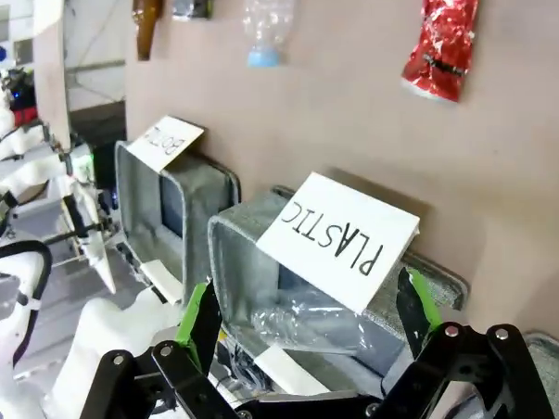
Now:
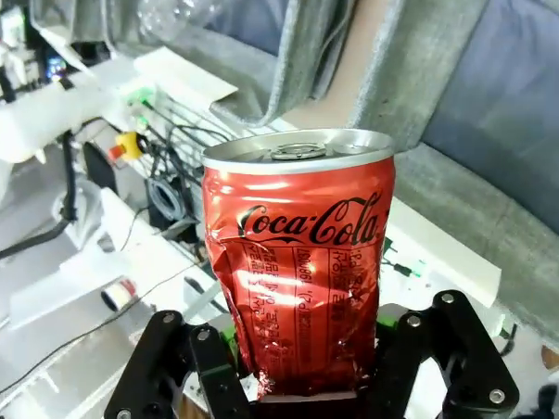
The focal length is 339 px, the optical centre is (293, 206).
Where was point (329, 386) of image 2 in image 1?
out of view
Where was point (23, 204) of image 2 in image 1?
[78, 301]
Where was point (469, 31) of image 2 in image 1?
hidden
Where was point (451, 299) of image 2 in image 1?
on the gripper
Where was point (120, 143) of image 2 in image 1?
hidden
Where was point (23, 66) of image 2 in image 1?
[94, 203]
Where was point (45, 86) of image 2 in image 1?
[141, 291]
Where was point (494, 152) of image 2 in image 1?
out of view
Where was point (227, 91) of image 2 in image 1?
hidden
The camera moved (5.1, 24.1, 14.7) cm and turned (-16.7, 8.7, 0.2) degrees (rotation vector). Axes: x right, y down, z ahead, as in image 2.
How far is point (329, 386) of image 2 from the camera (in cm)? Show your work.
Same point in image 1: out of view, so can't triangulate
Depth by eye ≈ 10.5 cm
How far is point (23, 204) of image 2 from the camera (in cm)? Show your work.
Same point in image 1: (78, 301)
Lens distortion: too large to triangulate
Depth by eye ≈ 299.2 cm
